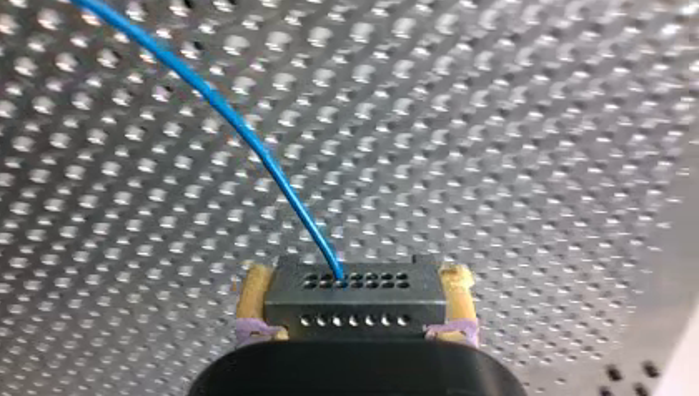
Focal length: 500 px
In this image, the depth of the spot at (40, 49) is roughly 0.24 meters.
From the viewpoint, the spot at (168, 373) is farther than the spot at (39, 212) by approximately 0.09 meters.
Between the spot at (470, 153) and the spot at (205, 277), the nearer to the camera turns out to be the spot at (470, 153).
